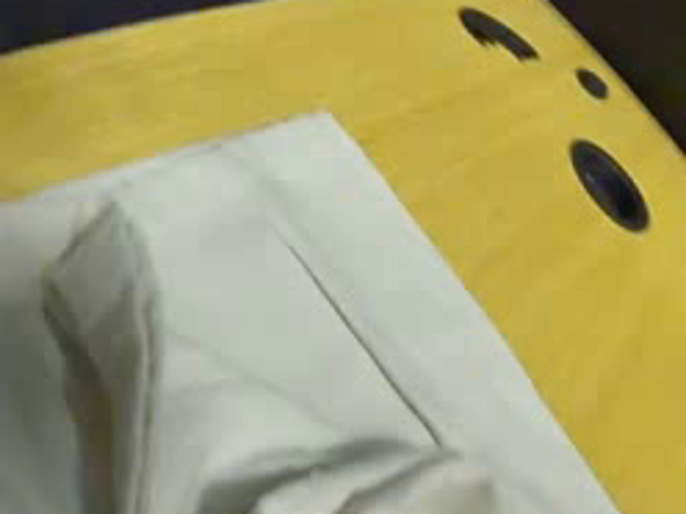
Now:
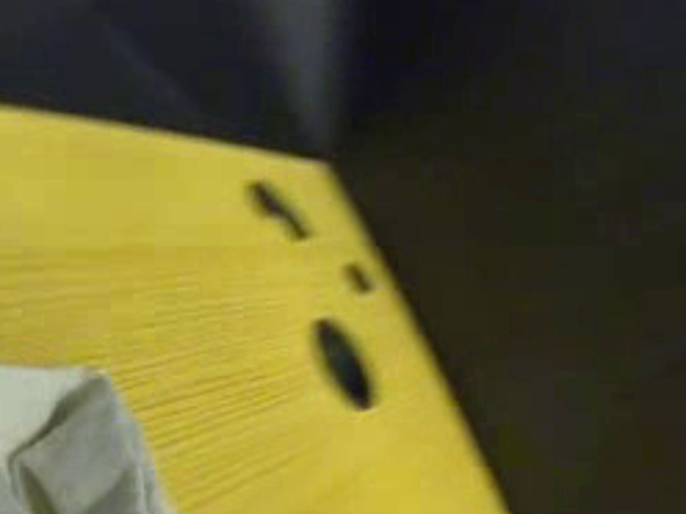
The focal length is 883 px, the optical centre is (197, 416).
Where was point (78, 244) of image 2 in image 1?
[311, 84]
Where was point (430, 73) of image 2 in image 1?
out of view
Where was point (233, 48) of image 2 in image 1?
out of view
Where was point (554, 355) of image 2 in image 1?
out of view
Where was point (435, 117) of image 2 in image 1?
out of view
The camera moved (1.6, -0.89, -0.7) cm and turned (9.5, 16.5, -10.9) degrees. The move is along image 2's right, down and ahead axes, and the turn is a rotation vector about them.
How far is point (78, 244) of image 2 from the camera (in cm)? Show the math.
Match in image 1: (311, 84)
Lens distortion: too large to triangulate
Estimated depth ≈ 30.0 cm
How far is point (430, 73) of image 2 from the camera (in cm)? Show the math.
Match in image 1: out of view, so can't triangulate
Estimated depth ≈ 43.2 cm
